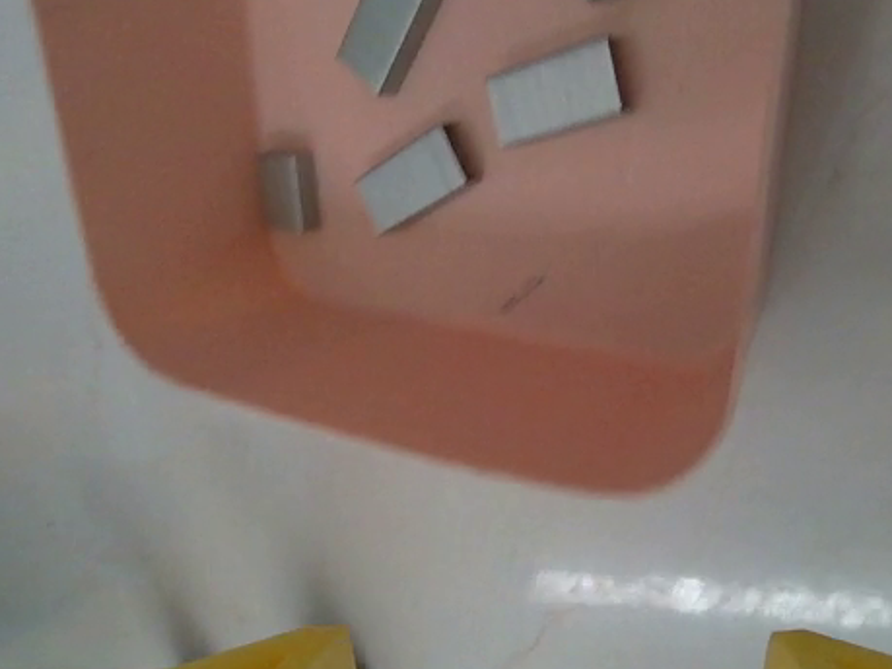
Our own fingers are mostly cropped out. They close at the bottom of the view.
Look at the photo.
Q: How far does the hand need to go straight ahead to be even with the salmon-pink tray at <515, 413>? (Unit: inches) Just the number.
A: 2.0
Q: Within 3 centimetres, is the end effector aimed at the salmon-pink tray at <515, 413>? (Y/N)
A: Y
